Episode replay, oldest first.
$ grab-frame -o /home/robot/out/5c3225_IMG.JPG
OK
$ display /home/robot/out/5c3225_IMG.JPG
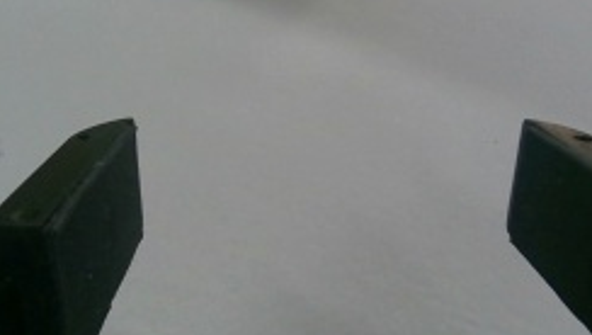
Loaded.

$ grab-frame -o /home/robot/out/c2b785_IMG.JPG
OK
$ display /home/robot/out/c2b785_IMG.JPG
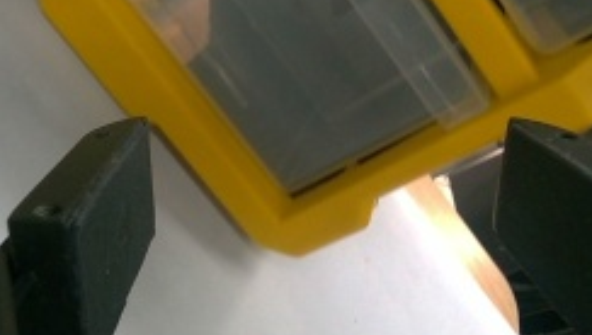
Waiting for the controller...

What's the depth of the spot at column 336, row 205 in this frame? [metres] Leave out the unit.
0.179

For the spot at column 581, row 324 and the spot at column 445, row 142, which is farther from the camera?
spot at column 445, row 142

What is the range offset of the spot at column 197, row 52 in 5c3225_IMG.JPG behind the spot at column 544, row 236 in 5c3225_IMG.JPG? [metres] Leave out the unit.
0.119

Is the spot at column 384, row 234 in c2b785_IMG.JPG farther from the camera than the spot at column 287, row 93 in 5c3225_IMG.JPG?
Yes.

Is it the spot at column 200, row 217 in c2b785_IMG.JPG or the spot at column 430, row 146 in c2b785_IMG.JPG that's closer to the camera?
spot at column 430, row 146 in c2b785_IMG.JPG

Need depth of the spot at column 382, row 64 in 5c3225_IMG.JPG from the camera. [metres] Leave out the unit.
0.209

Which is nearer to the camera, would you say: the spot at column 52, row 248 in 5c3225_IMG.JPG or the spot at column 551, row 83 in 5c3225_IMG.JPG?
spot at column 52, row 248 in 5c3225_IMG.JPG

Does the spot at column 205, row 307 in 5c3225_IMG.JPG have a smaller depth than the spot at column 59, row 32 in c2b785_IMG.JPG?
Yes.

